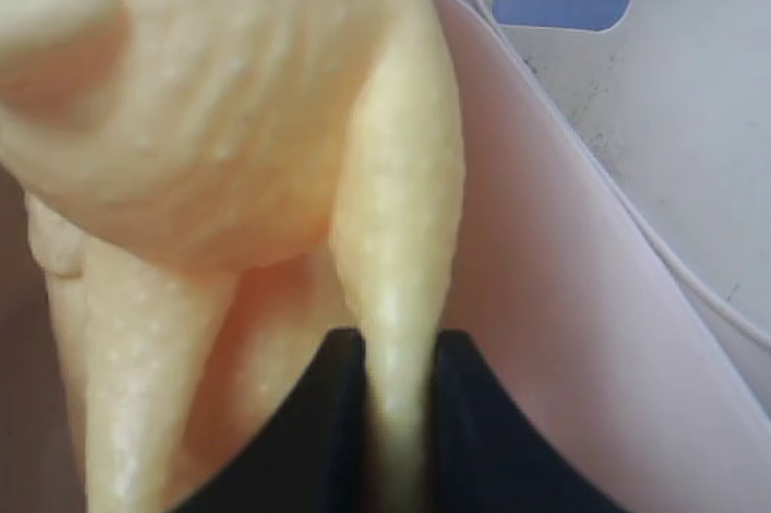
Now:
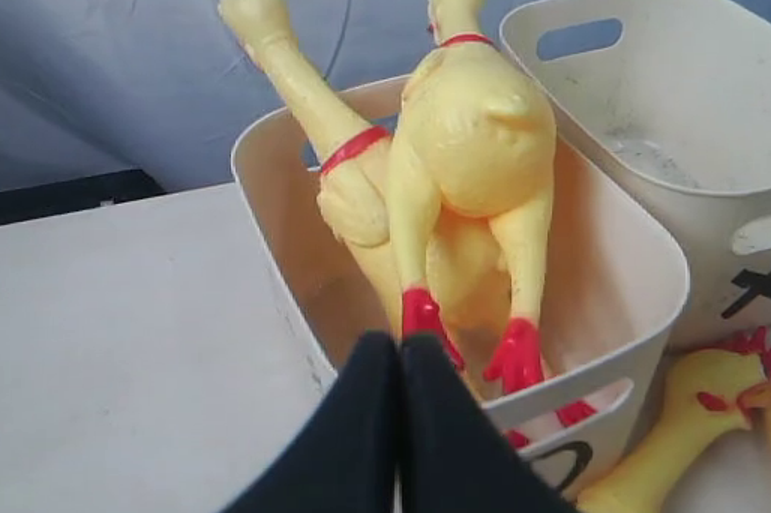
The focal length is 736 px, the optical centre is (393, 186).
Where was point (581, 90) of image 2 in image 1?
[539, 85]
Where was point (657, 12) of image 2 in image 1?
out of view
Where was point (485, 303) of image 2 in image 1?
out of view
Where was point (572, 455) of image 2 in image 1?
out of view
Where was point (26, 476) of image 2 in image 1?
out of view
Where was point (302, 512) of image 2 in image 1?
on the gripper
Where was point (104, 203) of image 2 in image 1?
out of view
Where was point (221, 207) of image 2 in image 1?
out of view
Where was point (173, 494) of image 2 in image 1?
out of view
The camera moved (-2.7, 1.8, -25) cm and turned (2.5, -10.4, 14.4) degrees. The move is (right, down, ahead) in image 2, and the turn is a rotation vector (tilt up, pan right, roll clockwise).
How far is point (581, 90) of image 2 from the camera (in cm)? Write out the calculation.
Match in image 1: (539, 85)
Lens distortion: small
Corrected for the turn = (539, 85) rotated by (-2.5, 10.4, -14.4) degrees = (654, 61)
Disparity in x = 654 − 581 = 73 px
Pixels from centre = 654 − 393 = 261 px
Depth = (focal length × move right − pixels from centre × move ahead) ÷ disparity = (736 × (-2.7) − 261 × (-25)) ÷ 73 = (-1987.2 − (-6525)) ÷ 73 = 4537.8 ÷ 73 = 62.2 cm
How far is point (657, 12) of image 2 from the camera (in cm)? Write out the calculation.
Match in image 1: out of view, so can't triangulate
Depth by eye ≈ 58.8 cm
